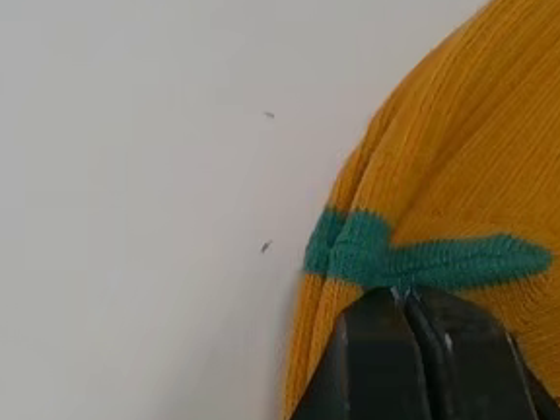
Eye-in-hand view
Give me the depth of the spot at pixel (432, 395). Tell me briefly.
That's 68 millimeters.
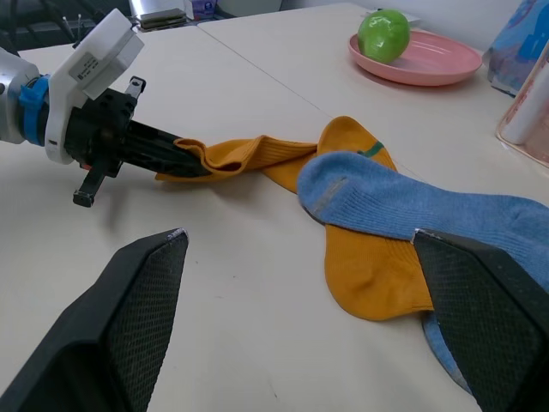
Give me the depth of the spot at pixel (537, 37). Tell me briefly.
That's 424 millimeters.
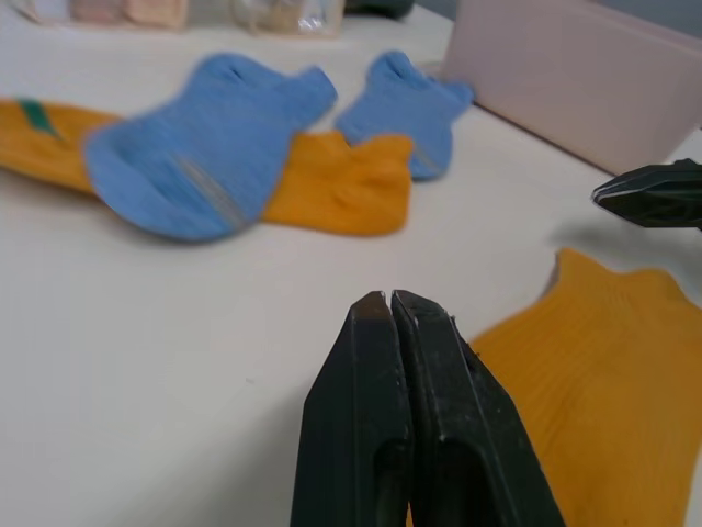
Give me the depth of the spot at pixel (365, 166). Tell me briefly.
That's 242 millimeters.
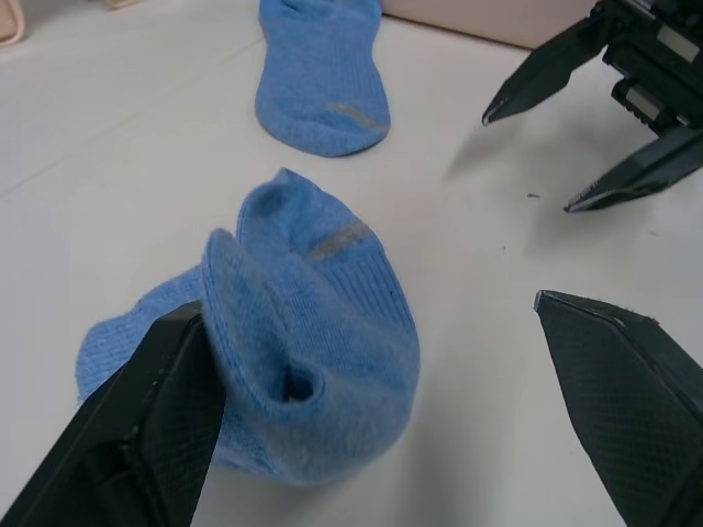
Give me the depth of the spot at pixel (339, 91). Tell me briefly.
That's 272 millimeters.
